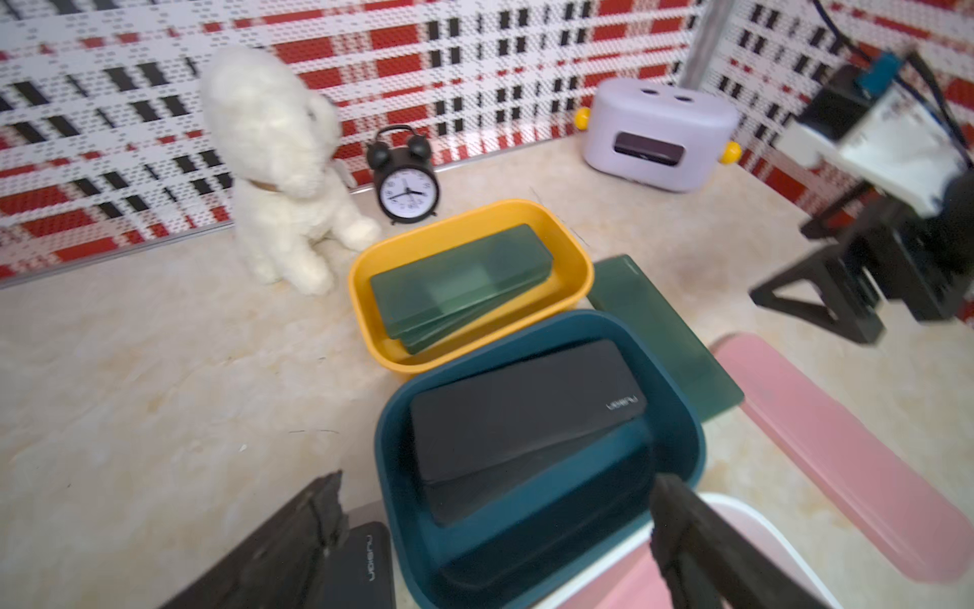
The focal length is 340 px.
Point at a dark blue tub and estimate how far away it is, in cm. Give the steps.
Location: (495, 561)
Edges: (390, 528), (684, 397)
Size in pixels = √((684 - 390)² + (528 - 397)²) = 322 px
Actual size ≈ 24.6 cm
Distance from the camera = focal length × actual size / size in pixels = 340 × 24.6 / 322 = 26.0 cm
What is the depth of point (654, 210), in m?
0.52
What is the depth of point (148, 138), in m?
0.43
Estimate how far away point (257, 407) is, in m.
0.34
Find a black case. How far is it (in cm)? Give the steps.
Location: (498, 415)
Edges: (415, 443), (631, 374)
Size in pixels = √((631 - 415)² + (443 - 374)²) = 227 px
Actual size ≈ 19.2 cm
Distance from the camera = focal length × actual size / size in pixels = 340 × 19.2 / 227 = 28.8 cm
